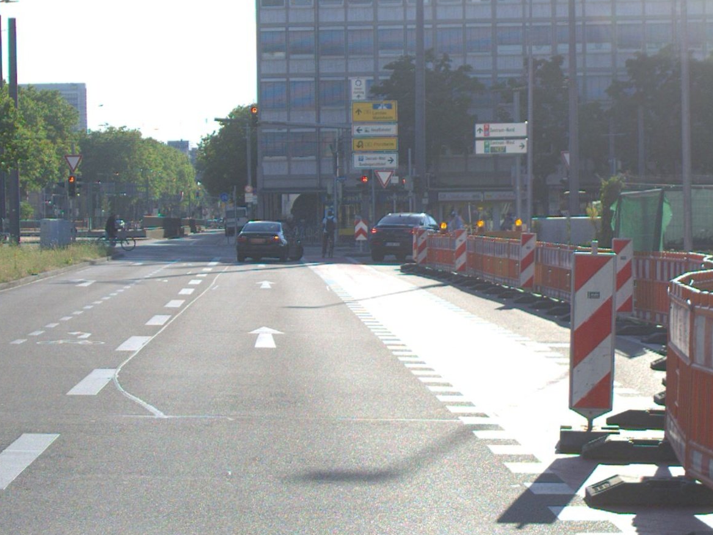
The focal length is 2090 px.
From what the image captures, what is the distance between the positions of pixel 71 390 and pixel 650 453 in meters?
6.54

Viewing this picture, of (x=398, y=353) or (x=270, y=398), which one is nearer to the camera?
(x=270, y=398)

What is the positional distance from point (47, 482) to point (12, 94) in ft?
176

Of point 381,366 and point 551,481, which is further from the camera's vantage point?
point 381,366

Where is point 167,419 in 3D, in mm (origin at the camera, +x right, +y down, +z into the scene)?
(-1428, 1137, 15823)

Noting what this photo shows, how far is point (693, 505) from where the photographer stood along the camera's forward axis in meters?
11.0

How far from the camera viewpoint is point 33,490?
11.6 m

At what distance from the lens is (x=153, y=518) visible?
34.7 ft

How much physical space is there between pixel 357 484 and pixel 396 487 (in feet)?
0.77

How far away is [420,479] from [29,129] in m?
53.2

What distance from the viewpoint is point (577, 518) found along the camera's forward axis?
10.9 meters

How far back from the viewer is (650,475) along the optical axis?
42.6ft

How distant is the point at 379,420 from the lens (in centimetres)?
1608

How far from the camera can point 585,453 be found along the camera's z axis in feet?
44.9

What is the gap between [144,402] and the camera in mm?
17055

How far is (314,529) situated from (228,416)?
234 inches

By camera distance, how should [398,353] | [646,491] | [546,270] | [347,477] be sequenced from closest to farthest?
[646,491] < [347,477] < [398,353] < [546,270]

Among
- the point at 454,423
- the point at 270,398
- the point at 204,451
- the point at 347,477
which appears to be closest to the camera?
the point at 347,477

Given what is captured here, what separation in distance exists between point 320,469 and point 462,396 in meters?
5.72

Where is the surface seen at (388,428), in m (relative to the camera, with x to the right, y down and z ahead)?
(0.24, 1.18, 15.57)

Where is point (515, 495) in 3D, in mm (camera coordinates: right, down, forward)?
(895, 1271, 11817)

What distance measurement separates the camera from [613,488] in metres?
12.1

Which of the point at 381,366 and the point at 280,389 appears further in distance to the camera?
the point at 381,366
